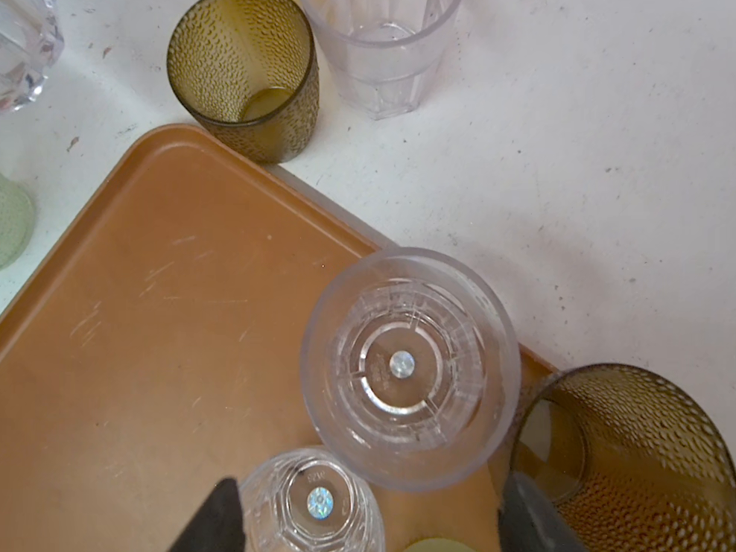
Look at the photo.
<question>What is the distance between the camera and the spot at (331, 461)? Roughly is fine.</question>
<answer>27 cm.</answer>
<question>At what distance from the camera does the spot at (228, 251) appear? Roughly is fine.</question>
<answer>30 cm.</answer>
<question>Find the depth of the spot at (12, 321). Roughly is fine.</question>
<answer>29 cm.</answer>
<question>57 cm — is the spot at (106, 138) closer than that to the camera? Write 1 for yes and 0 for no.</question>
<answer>1</answer>
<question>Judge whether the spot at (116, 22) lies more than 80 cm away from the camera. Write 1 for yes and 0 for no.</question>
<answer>0</answer>
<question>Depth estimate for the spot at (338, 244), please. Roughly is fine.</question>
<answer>29 cm.</answer>
